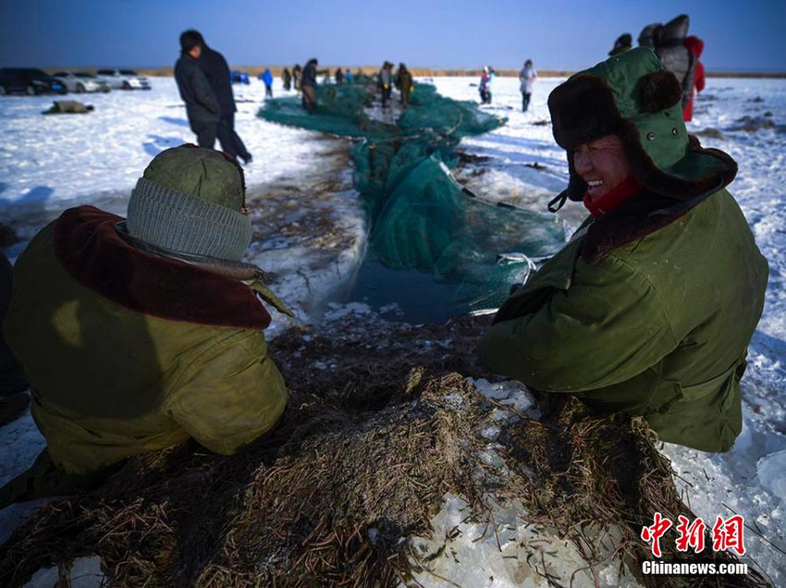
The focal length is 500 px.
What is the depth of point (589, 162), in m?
1.15
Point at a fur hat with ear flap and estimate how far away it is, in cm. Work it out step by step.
Position in the image: (637, 127)
Edge pixels: (567, 80), (726, 184)
Apparent span = sqrt((726 - 567)**2 + (184 - 80)**2) = 190 px
True span ~ 38.5 cm
Distance = focal length * true span / apparent span = 500 * 38.5 / 190 = 101.3 cm
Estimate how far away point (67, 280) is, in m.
0.98
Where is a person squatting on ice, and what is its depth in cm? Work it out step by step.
Position in the image: (641, 266)
Edge pixels: (627, 53), (660, 438)
Apparent span = sqrt((660 - 627)**2 + (438 - 53)**2) = 386 px
True span ~ 81.8 cm
Distance = focal length * true span / apparent span = 500 * 81.8 / 386 = 106.0 cm
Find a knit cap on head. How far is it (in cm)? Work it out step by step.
Position in the image: (191, 204)
Edge pixels: (137, 182), (251, 228)
Apparent span = sqrt((251 - 137)**2 + (228 - 182)**2) = 123 px
True span ~ 25.0 cm
Distance = focal length * true span / apparent span = 500 * 25.0 / 123 = 101.6 cm
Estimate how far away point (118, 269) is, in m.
0.95
